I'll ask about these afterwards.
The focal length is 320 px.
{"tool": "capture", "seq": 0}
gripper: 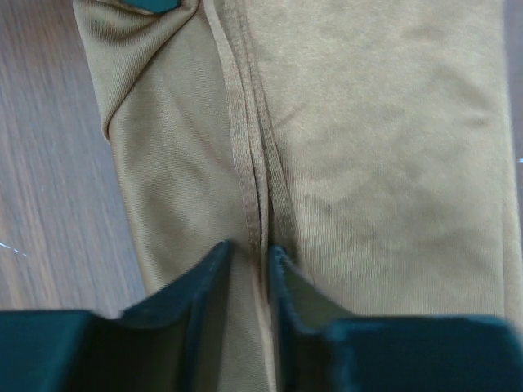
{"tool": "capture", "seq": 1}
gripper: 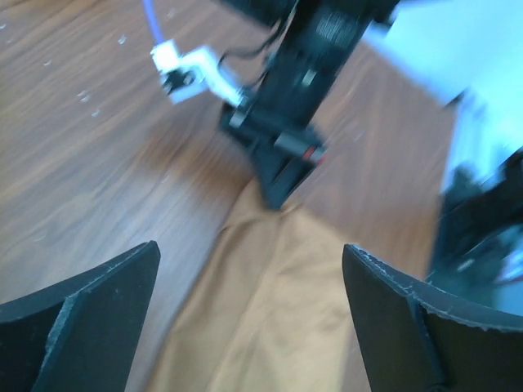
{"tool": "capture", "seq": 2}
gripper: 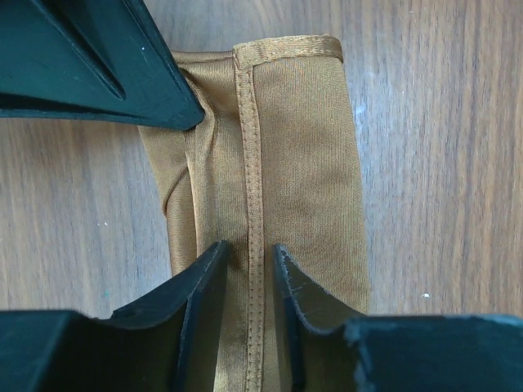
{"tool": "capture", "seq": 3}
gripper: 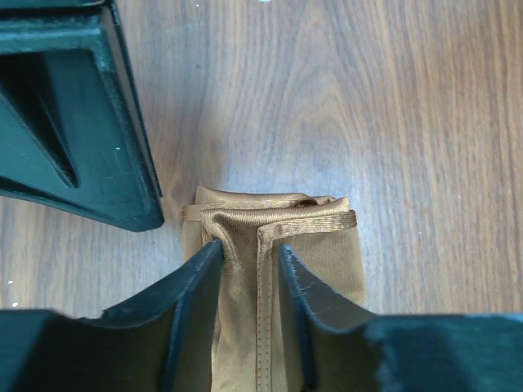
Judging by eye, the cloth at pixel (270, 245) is 15.4 cm from the camera.
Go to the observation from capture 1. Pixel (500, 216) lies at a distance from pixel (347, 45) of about 32.8 cm.
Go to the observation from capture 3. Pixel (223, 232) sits 15.5 cm from the camera.
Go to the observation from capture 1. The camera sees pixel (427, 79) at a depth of 64.5 cm.
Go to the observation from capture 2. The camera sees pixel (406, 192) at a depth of 16.0 cm.
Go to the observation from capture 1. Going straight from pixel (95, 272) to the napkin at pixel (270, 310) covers 24.3 cm.
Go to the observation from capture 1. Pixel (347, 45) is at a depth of 24.5 cm.
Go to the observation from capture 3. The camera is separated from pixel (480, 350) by 3.2 cm.
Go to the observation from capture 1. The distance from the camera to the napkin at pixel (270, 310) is 32.0 cm.
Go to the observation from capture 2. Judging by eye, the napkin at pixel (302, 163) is 14.4 cm from the camera.
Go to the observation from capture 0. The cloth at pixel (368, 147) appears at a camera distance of 14.0 cm.
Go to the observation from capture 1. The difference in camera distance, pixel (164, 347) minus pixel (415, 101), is -30.4 cm.
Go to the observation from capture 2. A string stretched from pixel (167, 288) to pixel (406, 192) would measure 12.5 cm.
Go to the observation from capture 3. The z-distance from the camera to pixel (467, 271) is 18.6 cm.
